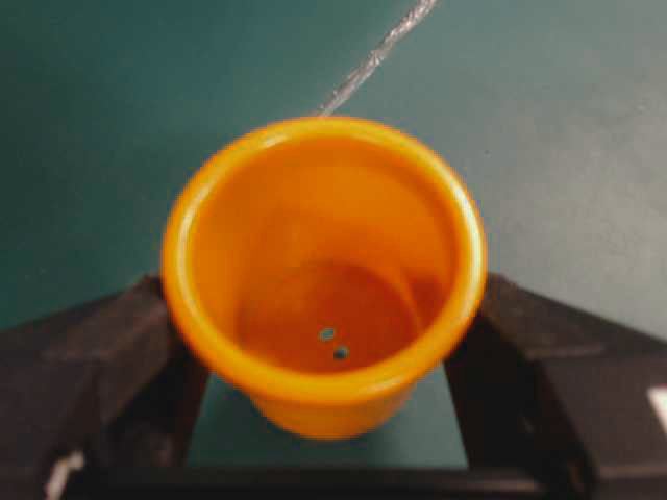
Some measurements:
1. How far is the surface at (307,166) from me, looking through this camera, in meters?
The distance between the lens and the surface at (307,166) is 0.124 meters.
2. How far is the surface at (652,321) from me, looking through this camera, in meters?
The distance between the lens and the surface at (652,321) is 0.157 meters.
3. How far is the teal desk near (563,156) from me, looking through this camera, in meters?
The distance between the lens and the teal desk near (563,156) is 0.174 meters.
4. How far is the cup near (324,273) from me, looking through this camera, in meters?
The distance between the lens and the cup near (324,273) is 0.154 meters.
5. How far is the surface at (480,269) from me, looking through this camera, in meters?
The distance between the lens and the surface at (480,269) is 0.106 meters.
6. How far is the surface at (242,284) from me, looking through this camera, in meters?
The distance between the lens and the surface at (242,284) is 0.139 meters.
